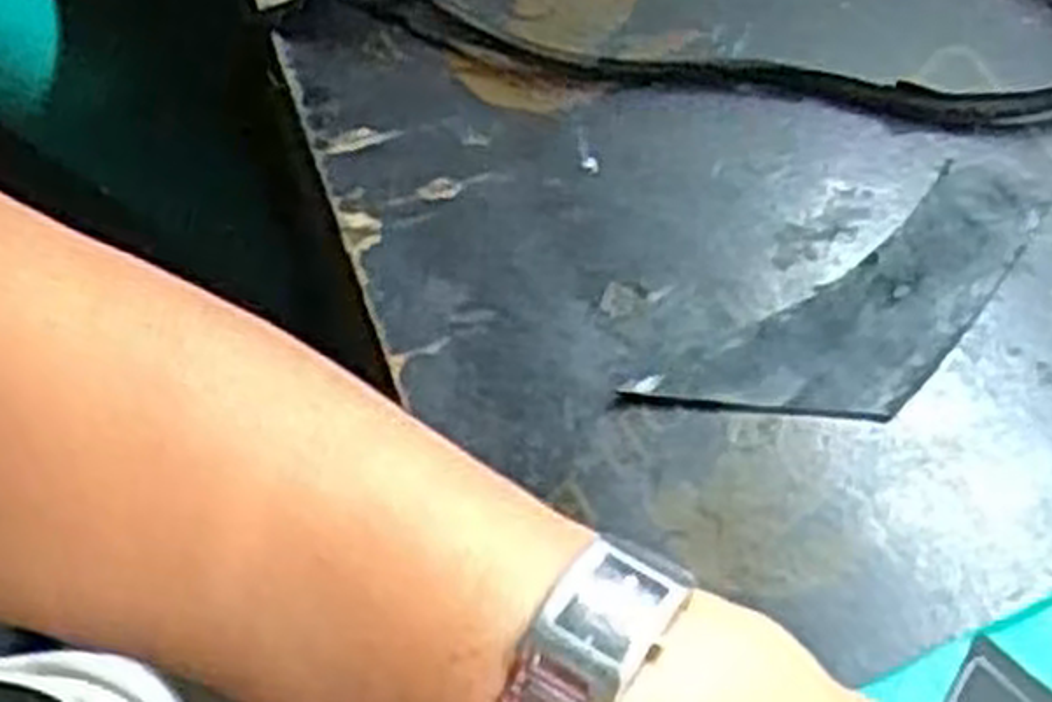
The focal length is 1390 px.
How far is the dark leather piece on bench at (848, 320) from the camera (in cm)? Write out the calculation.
Edges: (666, 406), (1005, 174)
True size ~ 11.4 cm
Size in pixels = sqrt((1005 - 666)**2 + (406 - 174)**2) = 411 px
Depth = focal length * true size / size in pixels = 1390 * 11.4 / 411 = 38.6 cm
